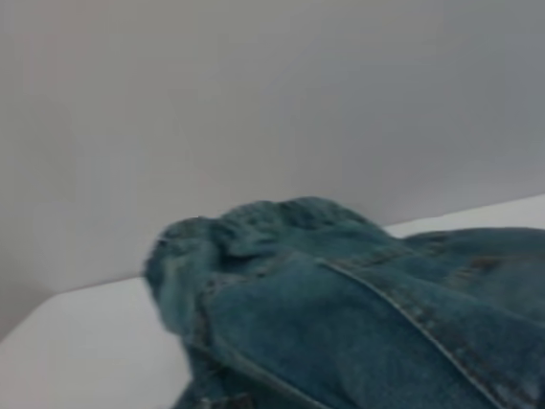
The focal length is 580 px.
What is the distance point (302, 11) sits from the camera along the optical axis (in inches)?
13.83

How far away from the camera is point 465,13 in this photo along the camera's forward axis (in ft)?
1.025

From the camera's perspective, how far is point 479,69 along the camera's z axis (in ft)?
1.083

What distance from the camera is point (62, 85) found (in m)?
0.494

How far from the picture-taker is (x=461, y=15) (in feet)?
1.030

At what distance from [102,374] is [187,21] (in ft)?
0.996

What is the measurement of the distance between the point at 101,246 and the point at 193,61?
12.10 inches

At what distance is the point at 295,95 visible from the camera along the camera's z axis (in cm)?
39.5

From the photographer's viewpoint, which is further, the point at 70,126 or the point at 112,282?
the point at 112,282

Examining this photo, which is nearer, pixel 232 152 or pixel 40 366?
pixel 232 152

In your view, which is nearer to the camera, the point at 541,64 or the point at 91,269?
the point at 541,64

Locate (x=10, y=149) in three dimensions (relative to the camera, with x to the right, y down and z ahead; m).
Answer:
(-0.266, -0.055, 0.590)

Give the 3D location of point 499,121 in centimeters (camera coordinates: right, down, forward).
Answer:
(13.4, -4.9, 34.7)

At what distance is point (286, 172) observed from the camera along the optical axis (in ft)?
1.469

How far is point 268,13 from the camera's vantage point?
361mm

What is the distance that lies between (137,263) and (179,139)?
0.713 ft

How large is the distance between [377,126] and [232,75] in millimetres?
108
